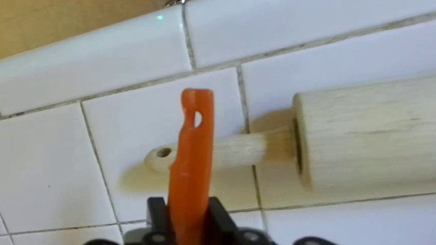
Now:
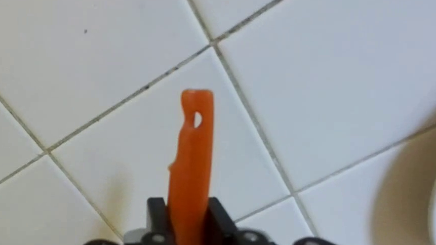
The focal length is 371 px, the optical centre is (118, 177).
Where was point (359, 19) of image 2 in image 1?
hidden
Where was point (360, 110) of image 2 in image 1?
out of view
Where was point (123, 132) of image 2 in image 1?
[55, 244]
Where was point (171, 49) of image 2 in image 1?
[93, 215]
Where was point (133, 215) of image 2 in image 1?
out of view
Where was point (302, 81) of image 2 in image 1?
out of view
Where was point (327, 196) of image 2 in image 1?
out of view
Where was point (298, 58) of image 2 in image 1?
out of view
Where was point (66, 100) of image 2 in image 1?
[28, 213]
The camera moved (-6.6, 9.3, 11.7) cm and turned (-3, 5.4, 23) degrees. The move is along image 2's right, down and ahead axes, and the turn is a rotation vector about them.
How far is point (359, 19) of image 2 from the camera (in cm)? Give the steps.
In image 1: hidden, so can't triangulate
Depth by eye ≈ 18.2 cm
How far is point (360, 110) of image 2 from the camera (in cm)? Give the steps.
In image 1: out of view, so can't triangulate
Depth by eye ≈ 20.5 cm
